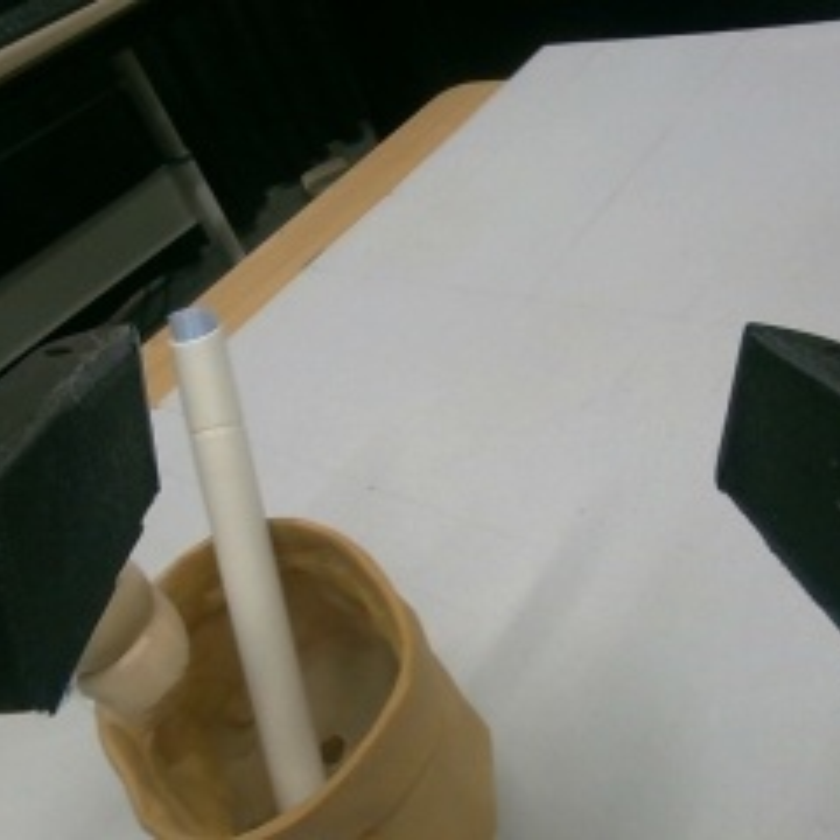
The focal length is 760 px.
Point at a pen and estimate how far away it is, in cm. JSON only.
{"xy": [239, 565], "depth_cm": 16.8}
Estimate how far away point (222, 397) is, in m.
0.170
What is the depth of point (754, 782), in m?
0.176
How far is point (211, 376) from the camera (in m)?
0.170
